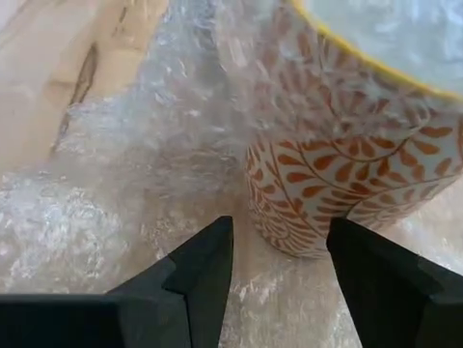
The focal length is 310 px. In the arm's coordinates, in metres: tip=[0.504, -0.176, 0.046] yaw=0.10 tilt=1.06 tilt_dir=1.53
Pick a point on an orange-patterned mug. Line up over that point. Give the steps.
Orange-patterned mug: pixel (362, 175)
Spot straight below the gripper: (285, 232)
Gap right in the picture: about 0.010 m
Gap up in the picture: about -0.003 m
Picture right, in the arm's axes = (cos(yaw), sin(yaw)) = (cos(0.10), sin(0.10)) = (0.995, 0.100)
Picture up, in the arm's axes = (-sin(yaw), cos(yaw)) = (-0.100, 0.995)
Move = gap right * picture right + gap up * picture up = 0.010 * (0.995, 0.100) + (-0.003) * (-0.100, 0.995) = (0.010, -0.002) m
Goal = tip + move = (0.504, -0.176) + (0.010, -0.002) = (0.514, -0.178) m
Length of the move = sqrt(0.010^2 + (-0.002)^2) = 0.010 m
Already lined up (within 0.02 m)? 0.010 < 0.02, so yes
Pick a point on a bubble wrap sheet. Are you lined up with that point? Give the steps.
Bubble wrap sheet: pixel (85, 217)
Spot straight below the gripper: (285, 232)
Gap right in the picture: about -0.079 m
Gap up in the picture: about 0.021 m
Picture right, in the arm's axes = (cos(yaw), sin(yaw)) = (cos(0.10), sin(0.10)) = (0.995, 0.100)
Picture up, in the arm's axes = (-sin(yaw), cos(yaw)) = (-0.100, 0.995)
Move = gap right * picture right + gap up * picture up = -0.079 * (0.995, 0.100) + 0.021 * (-0.100, 0.995) = (-0.081, 0.013) m
Goal = tip + move = (0.504, -0.176) + (-0.081, 0.013) = (0.423, -0.163) m
Length of the move = sqrt((-0.081)^2 + 0.013^2) = 0.082 m
Lined up (within 0.02 m)? 0.082 >= 0.02, so no
